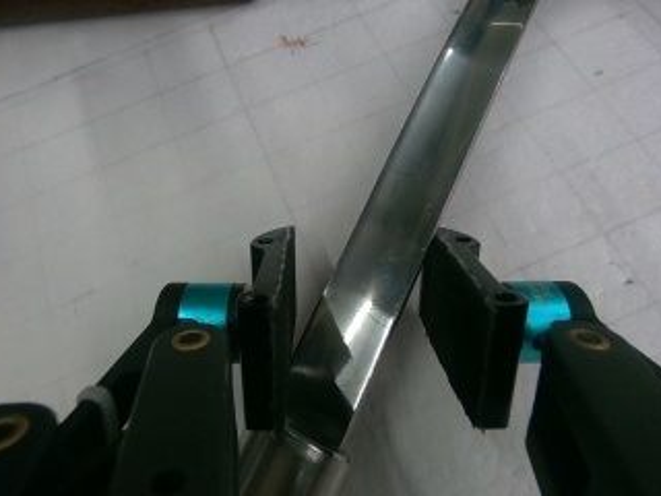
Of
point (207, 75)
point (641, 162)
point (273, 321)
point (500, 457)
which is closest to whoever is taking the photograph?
point (273, 321)

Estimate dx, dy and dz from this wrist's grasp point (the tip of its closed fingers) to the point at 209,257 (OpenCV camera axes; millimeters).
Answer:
(-38, -4, 10)

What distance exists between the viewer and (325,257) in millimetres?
120

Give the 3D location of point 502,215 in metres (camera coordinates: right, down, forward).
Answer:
(0.045, -0.008, 0.120)

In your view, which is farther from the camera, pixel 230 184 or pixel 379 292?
pixel 230 184

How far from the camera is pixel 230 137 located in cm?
13.7

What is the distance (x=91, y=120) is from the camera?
145 millimetres

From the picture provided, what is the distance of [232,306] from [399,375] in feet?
0.170

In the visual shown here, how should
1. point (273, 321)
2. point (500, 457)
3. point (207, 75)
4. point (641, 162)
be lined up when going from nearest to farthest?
point (273, 321) < point (500, 457) < point (641, 162) < point (207, 75)

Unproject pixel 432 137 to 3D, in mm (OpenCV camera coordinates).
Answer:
(20, -22, 91)

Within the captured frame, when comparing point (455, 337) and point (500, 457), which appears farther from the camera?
point (500, 457)

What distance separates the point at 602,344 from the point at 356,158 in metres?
0.083

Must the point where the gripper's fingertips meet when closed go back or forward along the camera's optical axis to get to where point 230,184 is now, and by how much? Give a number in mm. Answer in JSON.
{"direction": "forward", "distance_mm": 18}

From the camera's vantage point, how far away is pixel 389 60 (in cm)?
14.3

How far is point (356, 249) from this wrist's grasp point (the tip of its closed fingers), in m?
0.028

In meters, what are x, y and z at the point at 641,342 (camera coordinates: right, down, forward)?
(0.072, 0.022, 0.106)

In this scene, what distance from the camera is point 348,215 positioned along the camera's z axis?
124mm

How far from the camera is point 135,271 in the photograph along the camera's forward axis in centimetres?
12.3

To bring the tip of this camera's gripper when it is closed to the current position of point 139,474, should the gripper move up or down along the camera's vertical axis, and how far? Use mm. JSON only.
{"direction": "down", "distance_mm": 16}

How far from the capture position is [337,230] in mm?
123

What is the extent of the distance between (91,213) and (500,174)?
4.67 inches

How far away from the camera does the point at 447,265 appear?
81 mm

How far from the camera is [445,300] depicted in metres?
0.083

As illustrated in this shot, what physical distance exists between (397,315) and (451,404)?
1.45 inches

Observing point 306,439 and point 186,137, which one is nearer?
point 306,439

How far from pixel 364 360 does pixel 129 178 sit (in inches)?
3.82
